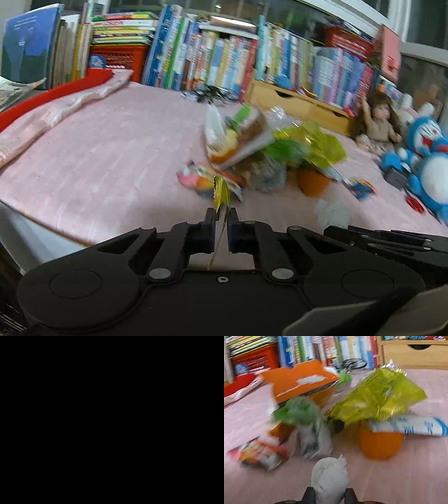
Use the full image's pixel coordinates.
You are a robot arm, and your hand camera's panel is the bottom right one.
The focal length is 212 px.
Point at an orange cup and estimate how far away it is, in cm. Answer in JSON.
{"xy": [380, 442], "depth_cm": 22.4}
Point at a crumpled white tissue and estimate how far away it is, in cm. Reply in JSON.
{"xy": [330, 479], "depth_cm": 11.6}
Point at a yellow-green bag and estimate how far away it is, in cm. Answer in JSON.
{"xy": [377, 397], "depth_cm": 22.8}
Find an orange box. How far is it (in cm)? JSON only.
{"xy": [300, 383], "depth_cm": 26.8}
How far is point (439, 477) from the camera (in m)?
0.194
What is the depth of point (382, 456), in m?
0.234
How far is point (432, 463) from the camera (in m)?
0.215
